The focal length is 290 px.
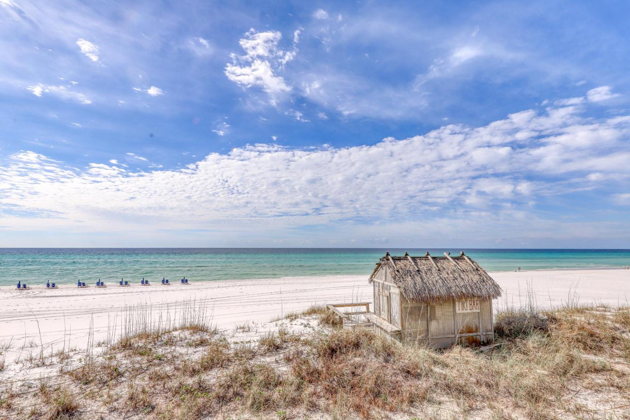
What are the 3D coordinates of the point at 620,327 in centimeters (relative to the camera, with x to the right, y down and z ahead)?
(968, 374, 911)

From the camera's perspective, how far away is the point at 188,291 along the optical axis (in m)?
22.4

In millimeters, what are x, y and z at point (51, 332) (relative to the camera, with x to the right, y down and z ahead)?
(-9981, 4624, 10867)

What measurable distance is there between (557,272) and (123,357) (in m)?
46.7

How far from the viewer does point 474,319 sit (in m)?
8.73

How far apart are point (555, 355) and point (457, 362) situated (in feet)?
8.33

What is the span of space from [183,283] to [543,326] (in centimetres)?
2756

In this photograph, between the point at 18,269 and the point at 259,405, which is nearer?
the point at 259,405

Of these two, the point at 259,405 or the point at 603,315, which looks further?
the point at 603,315

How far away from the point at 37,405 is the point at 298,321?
24.4 feet

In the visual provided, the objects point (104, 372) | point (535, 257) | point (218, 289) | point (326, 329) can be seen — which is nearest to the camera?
point (104, 372)

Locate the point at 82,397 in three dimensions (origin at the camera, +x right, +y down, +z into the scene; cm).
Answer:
(-453, 366, 560)

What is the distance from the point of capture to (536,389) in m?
5.84

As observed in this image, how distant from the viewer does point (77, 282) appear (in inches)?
1091

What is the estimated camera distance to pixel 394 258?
9.58 metres

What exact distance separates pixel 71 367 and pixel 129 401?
2.53 meters

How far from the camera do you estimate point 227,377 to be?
6.24 m

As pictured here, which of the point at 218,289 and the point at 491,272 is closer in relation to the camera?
the point at 218,289

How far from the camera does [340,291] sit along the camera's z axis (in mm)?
21516

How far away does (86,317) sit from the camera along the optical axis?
13531 mm

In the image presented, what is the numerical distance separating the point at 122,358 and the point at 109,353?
21.7 inches

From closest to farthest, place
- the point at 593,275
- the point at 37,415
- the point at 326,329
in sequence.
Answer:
the point at 37,415 → the point at 326,329 → the point at 593,275

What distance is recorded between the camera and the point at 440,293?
27.4 feet
